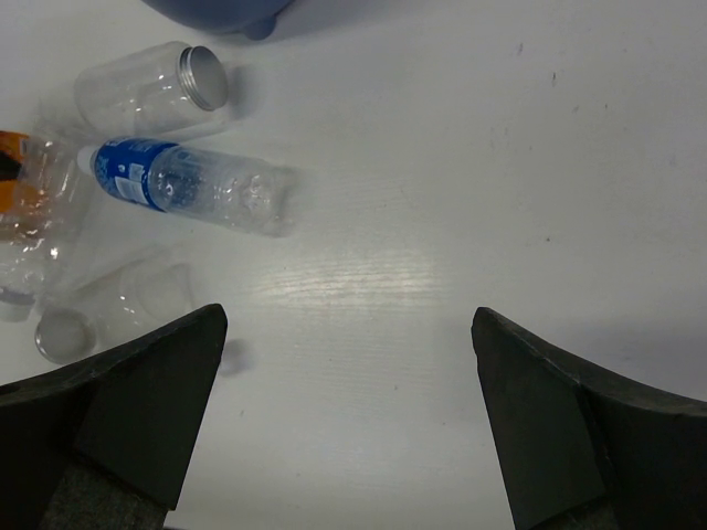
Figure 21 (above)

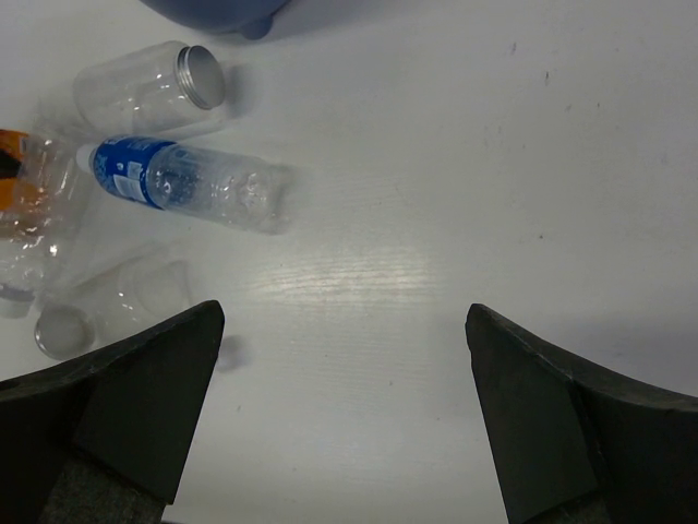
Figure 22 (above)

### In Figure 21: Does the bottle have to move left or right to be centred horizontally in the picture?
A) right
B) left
A

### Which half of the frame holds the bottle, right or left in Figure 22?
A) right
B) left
B

